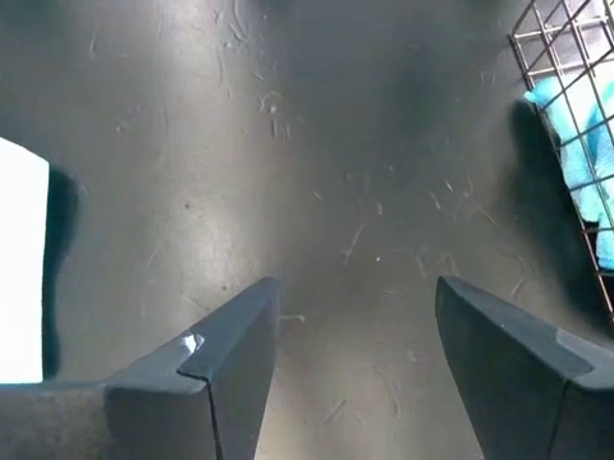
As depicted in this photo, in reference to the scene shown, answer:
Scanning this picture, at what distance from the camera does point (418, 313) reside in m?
0.254

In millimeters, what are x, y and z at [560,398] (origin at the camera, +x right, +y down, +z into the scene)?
(37, 25, 59)

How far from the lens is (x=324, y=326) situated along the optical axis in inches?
9.82

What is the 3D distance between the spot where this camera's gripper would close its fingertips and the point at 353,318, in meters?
0.147

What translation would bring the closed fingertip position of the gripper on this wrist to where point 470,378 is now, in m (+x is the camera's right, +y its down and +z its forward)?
(0.018, 0.014, -0.022)

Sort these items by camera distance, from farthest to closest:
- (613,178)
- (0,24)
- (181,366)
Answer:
(0,24) → (613,178) → (181,366)

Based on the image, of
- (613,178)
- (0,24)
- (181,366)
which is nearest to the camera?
(181,366)

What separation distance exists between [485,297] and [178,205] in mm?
203

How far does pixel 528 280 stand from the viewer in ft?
0.853

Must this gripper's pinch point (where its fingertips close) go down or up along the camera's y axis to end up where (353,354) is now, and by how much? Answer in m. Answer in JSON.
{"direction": "down", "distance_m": 0.056}

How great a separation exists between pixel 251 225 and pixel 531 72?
0.218 m

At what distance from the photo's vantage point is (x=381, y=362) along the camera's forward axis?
24.9 centimetres

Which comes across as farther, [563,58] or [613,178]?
[563,58]

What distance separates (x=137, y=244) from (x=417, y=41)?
22.3cm

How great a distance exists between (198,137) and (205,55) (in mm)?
54

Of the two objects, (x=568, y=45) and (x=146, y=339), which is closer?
(x=146, y=339)

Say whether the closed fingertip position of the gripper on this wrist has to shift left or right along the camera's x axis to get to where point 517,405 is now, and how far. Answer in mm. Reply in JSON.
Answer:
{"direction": "right", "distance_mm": 20}

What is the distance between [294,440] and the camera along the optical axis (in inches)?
9.45

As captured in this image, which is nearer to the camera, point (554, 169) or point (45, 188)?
point (45, 188)

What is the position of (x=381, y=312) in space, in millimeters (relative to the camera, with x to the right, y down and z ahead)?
(46, 50, 252)

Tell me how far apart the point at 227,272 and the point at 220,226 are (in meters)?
0.028

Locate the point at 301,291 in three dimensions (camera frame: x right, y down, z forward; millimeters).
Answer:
(-3, 37, 251)

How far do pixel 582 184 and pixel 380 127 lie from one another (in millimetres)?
129

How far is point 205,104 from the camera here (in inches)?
10.33

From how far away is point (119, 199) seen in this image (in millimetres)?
252

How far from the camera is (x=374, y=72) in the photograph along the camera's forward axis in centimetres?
27.2

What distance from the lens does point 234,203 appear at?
0.256m
